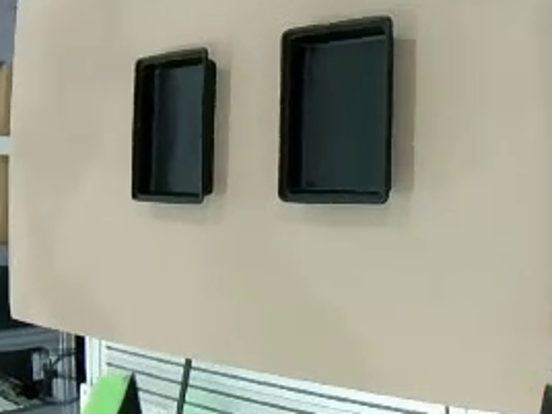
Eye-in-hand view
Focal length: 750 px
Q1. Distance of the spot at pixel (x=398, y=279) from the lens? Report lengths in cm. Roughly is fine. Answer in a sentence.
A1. The spot at pixel (x=398, y=279) sits 74 cm from the camera.

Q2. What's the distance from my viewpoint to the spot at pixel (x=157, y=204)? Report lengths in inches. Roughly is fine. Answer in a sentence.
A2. Along the camera's viewing axis, the spot at pixel (x=157, y=204) is 38 in out.

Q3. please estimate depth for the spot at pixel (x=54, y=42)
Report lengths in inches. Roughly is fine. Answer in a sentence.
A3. The spot at pixel (x=54, y=42) lies at roughly 45 in from the camera.

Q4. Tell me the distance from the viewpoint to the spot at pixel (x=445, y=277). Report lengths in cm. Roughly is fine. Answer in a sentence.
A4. Relative to the camera, the spot at pixel (x=445, y=277) sits at a depth of 71 cm.

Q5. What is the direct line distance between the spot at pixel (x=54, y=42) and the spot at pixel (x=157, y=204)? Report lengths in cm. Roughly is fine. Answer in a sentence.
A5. From the spot at pixel (x=54, y=42) to the spot at pixel (x=157, y=204) it is 37 cm.

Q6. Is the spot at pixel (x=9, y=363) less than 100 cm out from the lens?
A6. No.

